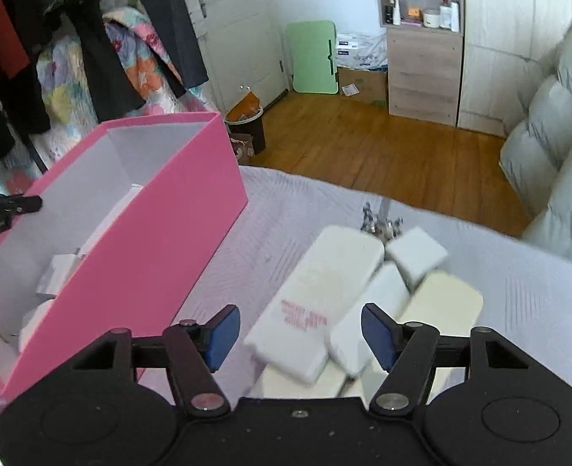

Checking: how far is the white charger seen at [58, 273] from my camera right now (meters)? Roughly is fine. 0.28 m
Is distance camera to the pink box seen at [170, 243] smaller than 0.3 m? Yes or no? Yes
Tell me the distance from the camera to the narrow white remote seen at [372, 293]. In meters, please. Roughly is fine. 0.21 m
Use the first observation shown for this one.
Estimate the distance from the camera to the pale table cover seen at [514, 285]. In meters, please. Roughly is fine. 0.21 m
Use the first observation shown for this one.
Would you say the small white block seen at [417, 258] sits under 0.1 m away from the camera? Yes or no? No
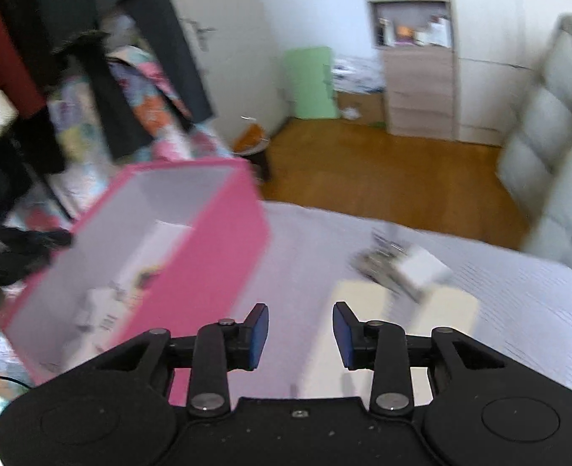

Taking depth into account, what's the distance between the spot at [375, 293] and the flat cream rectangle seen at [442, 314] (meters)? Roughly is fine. 0.06 m
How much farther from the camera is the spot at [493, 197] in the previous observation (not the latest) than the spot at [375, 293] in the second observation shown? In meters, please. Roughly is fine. 0.97 m
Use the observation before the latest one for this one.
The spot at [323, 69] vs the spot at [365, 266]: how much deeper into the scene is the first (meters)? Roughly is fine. 1.91 m
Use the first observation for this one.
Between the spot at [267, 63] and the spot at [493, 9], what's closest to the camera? The spot at [493, 9]
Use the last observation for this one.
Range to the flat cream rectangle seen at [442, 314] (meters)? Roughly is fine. 0.24 m
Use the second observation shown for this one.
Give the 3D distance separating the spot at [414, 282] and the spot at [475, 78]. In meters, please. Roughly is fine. 1.73 m
